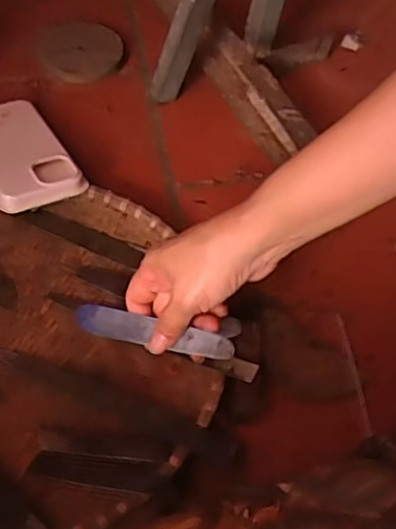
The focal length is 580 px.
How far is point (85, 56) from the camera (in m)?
0.695
